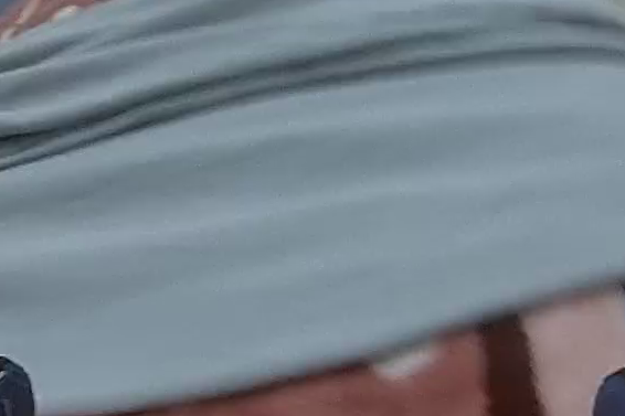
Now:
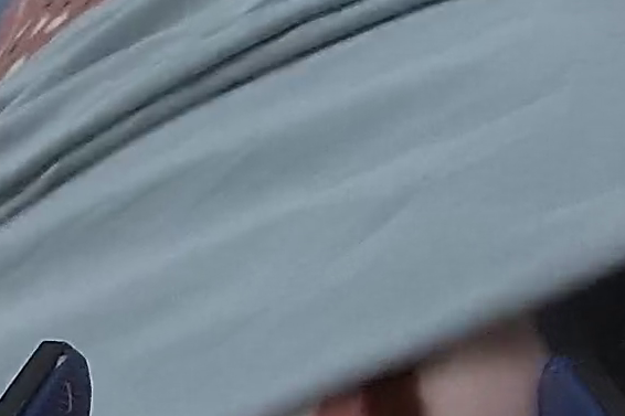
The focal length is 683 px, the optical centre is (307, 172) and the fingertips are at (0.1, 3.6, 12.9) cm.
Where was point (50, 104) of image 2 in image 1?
[126, 56]
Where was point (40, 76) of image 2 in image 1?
[111, 29]
